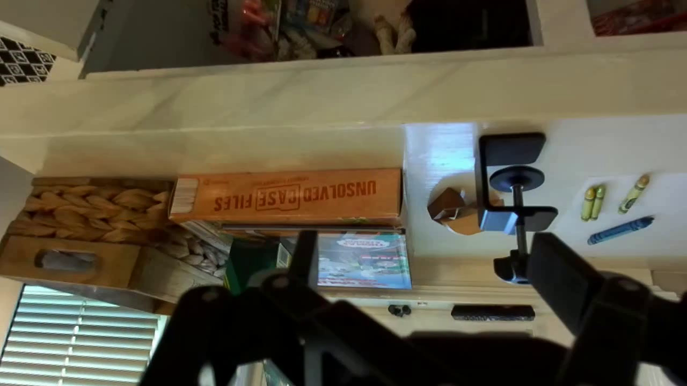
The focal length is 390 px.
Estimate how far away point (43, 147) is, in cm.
40.5
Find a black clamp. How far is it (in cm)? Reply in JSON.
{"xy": [509, 150], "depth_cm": 33.2}
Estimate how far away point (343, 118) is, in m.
0.336
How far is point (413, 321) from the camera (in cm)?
70.9
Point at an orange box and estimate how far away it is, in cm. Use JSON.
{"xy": [294, 198], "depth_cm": 40.3}
